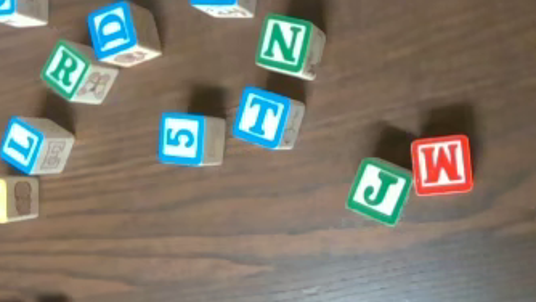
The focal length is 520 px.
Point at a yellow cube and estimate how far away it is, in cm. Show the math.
Location: (5, 196)
Opposite edges: (4, 179), (4, 222)
Size in the image = 222 - 179 = 43 px
Real size ~ 3.0 cm
Distance from the camera = focal length * real size / size in the image = 520 * 3.0 / 43 = 36.3 cm
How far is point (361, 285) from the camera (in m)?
0.326
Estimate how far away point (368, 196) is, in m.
0.290
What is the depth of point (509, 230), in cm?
30.1
